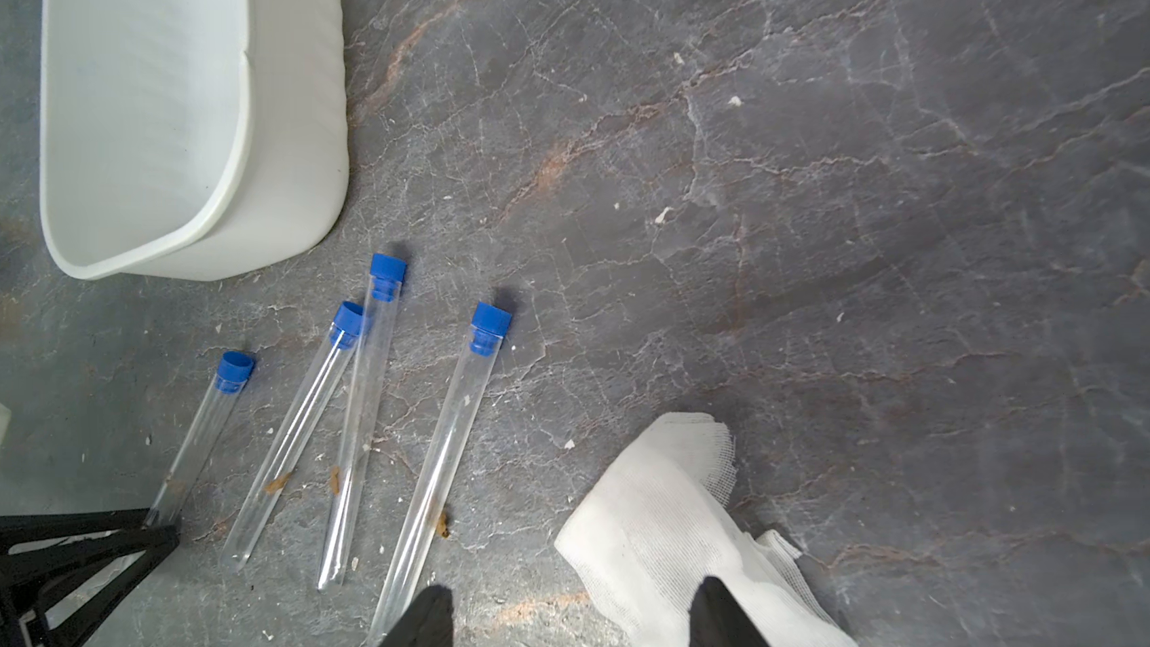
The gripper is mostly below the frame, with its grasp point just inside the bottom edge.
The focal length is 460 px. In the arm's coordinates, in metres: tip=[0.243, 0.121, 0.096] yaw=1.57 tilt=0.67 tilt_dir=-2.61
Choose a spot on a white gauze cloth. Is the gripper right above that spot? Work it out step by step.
White gauze cloth: pixel (658, 504)
Spot straight below the gripper: (638, 543)
Error right in the image ≈ 0.008 m
Error up in the image ≈ 0.014 m
Image right, in the arm's axes = (cos(yaw), sin(yaw)) = (cos(1.57), sin(1.57)) = (0.001, 1.000)
Image up, in the arm's axes = (-sin(yaw), cos(yaw)) = (-1.000, 0.001)
Move = error right * image right + error up * image up = 0.008 * (0.001, 1.000) + 0.014 * (-1.000, 0.001) = (-0.014, 0.008) m
Goal = tip + move = (0.243, 0.121) + (-0.014, 0.008) = (0.229, 0.129) m
Distance to move = sqrt((-0.014)^2 + 0.008^2) = 0.016 m
Lined up (within 0.02 m)? 0.016 < 0.02, so yes
